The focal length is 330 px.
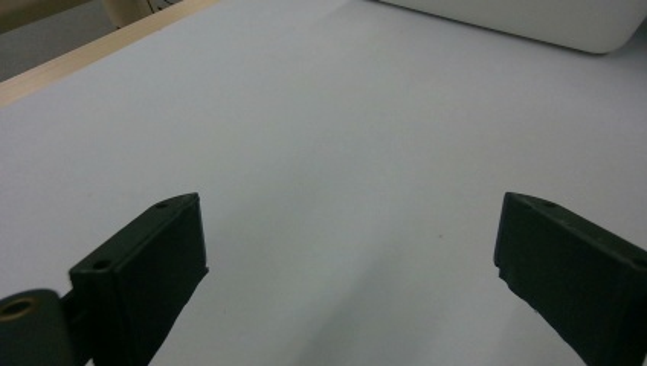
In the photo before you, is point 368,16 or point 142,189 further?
point 368,16

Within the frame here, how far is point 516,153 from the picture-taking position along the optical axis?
221mm

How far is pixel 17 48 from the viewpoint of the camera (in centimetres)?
169.4

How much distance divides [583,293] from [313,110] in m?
0.217

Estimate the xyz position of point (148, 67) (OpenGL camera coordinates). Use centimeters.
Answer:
(-16.6, 11.0, -31.3)

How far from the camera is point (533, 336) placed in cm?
15.1

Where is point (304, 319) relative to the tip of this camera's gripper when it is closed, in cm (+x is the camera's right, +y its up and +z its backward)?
(-1.9, -5.9, -4.8)

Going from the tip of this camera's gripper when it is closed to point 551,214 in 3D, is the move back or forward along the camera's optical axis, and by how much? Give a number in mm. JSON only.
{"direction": "back", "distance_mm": 34}

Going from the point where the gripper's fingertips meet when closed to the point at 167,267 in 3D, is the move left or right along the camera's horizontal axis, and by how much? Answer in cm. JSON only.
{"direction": "left", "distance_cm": 4.5}

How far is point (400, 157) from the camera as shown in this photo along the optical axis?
8.84 inches

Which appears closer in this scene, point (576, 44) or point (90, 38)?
point (576, 44)

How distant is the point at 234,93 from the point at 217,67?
1.83 inches

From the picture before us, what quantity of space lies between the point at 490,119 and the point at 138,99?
28.5 centimetres

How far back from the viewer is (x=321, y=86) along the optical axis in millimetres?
280

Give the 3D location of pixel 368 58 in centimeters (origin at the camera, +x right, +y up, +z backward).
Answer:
(4.1, 11.4, -30.2)

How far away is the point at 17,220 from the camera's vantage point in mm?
206

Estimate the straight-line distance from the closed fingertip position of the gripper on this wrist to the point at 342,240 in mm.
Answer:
79

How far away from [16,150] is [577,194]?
0.388 metres

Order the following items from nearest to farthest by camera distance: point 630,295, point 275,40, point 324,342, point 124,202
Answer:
point 630,295, point 324,342, point 124,202, point 275,40

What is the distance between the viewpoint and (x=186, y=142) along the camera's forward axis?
245mm

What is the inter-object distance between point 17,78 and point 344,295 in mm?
412

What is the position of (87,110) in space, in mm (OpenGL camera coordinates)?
(-197, 61, -275)

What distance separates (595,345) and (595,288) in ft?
0.038

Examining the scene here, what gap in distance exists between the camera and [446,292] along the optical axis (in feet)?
0.546

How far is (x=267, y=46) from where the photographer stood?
1.071 ft

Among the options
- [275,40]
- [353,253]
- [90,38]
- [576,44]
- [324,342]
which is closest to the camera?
[324,342]

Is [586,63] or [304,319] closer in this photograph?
[304,319]
